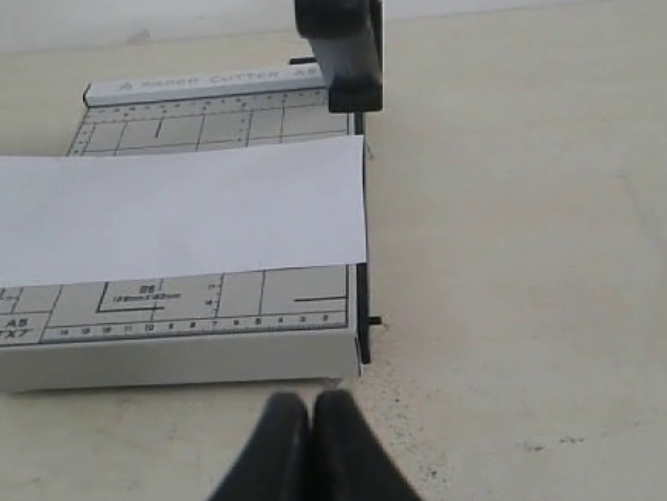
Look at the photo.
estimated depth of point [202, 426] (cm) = 34.8
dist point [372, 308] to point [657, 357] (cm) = 13.3
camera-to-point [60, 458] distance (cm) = 34.4
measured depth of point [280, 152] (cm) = 43.2
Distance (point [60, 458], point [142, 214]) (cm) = 13.2
